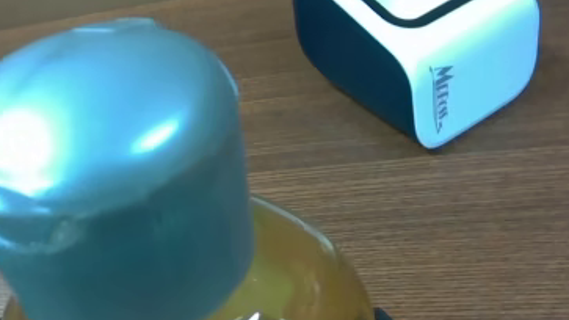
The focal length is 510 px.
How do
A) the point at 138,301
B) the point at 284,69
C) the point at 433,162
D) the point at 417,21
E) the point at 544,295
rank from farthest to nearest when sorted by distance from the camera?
the point at 284,69
the point at 433,162
the point at 417,21
the point at 544,295
the point at 138,301

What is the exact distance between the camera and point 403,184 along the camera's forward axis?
0.892 ft

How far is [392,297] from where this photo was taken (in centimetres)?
22.6

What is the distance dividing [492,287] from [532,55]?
0.449 ft

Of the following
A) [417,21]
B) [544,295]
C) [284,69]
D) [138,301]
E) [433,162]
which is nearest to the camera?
[138,301]

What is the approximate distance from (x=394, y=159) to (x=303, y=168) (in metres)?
0.048

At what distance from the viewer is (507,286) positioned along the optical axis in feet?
0.742

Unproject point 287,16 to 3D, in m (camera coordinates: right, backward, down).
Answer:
(0.001, -0.407, -0.113)

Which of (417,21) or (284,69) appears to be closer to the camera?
(417,21)

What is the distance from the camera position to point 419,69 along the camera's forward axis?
252 mm

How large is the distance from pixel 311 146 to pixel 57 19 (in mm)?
311

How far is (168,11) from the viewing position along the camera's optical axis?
44.1 cm

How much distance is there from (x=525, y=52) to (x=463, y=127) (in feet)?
0.168

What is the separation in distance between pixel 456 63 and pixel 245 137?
12.2cm

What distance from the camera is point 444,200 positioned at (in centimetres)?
26.2

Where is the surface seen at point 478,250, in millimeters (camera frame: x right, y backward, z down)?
(84, -240, 40)

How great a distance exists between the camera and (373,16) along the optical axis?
0.259 meters

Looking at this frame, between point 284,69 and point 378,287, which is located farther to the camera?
point 284,69

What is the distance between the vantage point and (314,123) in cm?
31.2

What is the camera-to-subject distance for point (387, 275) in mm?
235

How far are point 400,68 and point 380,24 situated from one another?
24mm

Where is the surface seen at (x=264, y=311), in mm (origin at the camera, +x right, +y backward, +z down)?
(-3, -72, 21)

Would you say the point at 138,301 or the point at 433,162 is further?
the point at 433,162
